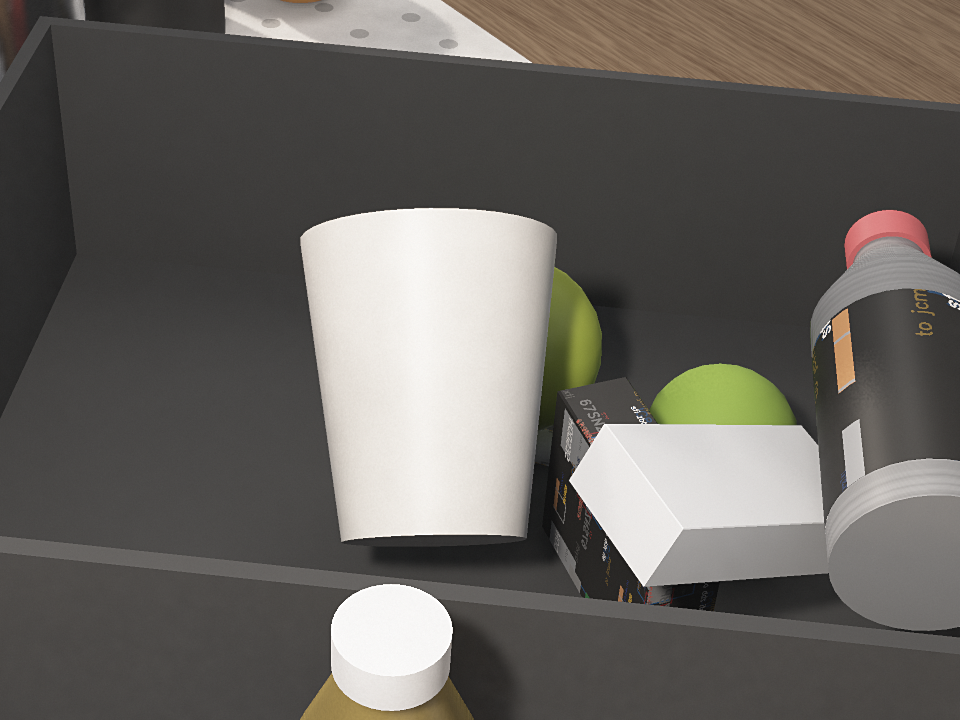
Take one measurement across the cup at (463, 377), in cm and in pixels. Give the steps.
Real span ~ 7.6 cm
Edge pixels: (319, 377), (542, 377)
Apparent span = 542 - 319 = 223 px
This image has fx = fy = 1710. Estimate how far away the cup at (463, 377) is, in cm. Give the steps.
Depth = focal length * real span / apparent span = 1710 * 7.6 / 223 = 58.3 cm
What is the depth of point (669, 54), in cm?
284.6
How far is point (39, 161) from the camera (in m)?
0.711
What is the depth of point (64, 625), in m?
0.496
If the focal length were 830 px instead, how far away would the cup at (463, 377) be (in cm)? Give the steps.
Depth = focal length * real span / apparent span = 830 * 7.6 / 223 = 28.3 cm
